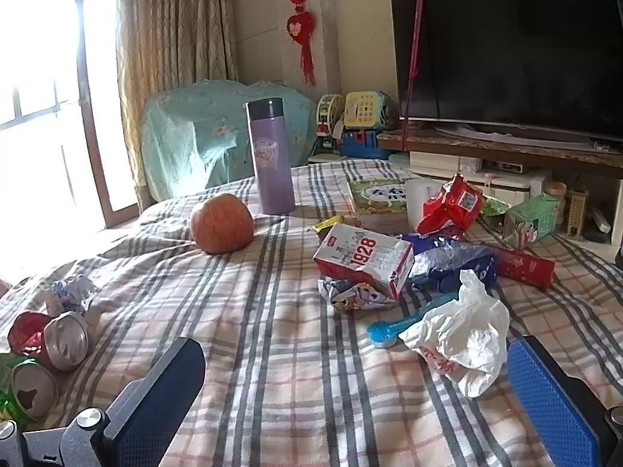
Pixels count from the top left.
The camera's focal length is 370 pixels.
the red packet @ 450,203 broader than 0.05 metres
True or false?
Answer:
True
Would you say the long red box @ 524,265 or the crumpled white bag @ 465,333 is farther from the camera?
Answer:
long red box
I want to know how far the red packet @ 450,203 is from the camera. Use m.
Answer:
0.387
Is the upright purple flask @ 270,156 nearer to the camera than the apple @ 222,224, or the other way round?
Answer:
apple
When you look at this photo, can you tell me which of the two, the green carton @ 530,218 or the dark television @ 524,49, is positioned farther away from the camera that took it?
Answer:
dark television
